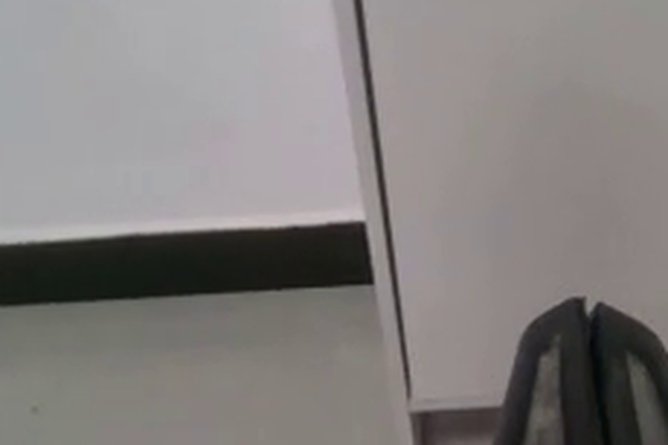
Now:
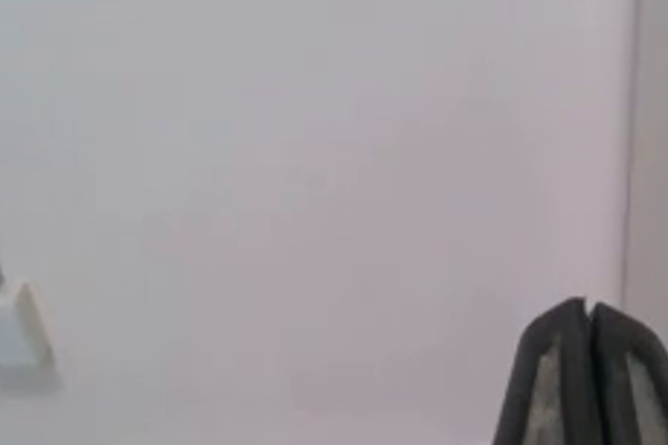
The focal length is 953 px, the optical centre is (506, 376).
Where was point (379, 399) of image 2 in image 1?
[101, 156]
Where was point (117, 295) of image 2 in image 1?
out of view
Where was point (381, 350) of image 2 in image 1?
[90, 94]
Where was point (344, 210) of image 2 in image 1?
out of view
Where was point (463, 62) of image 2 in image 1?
out of view
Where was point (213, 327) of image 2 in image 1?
out of view
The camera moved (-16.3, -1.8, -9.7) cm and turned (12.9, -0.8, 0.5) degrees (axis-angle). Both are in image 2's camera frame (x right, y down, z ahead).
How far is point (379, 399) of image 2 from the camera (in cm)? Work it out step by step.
In image 1: (101, 156)
Lens distortion: small
Corrected for the turn = (101, 156) rotated by (-12.9, 0.8, -0.5) degrees = (126, 378)
Shift in x = 126 - 379 = -253 px
Pixels from centre = 126 - 506 = -380 px
Depth = (focal length · move right - pixels from centre · move ahead) / shift = (953 · (-16.3) - (-380) · (-9.7)) / (-253) = (-15533.9 - 3686) / (-253) = -19219.9 / (-253) = 76.0 cm
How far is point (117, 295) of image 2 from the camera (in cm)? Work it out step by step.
In image 1: out of view, so can't triangulate
Depth ≈ 68.8 cm
